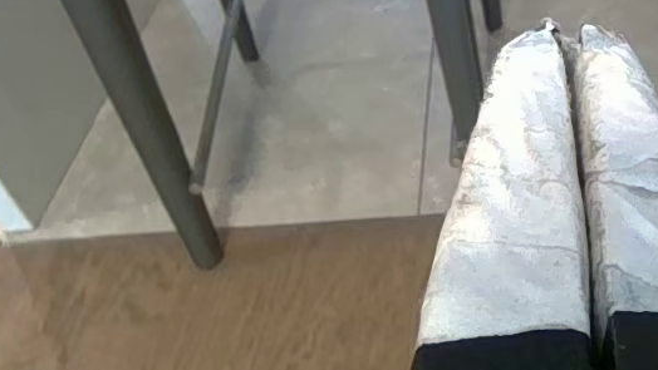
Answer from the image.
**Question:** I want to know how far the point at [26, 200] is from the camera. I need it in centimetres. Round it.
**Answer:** 117 cm

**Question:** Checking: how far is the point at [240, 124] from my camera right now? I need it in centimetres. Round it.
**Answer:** 125 cm

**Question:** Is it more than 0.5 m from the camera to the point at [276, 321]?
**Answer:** yes

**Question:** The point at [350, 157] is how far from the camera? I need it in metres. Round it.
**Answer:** 1.15 m

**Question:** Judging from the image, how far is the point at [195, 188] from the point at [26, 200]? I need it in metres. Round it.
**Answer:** 0.31 m

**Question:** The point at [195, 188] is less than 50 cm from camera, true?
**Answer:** no

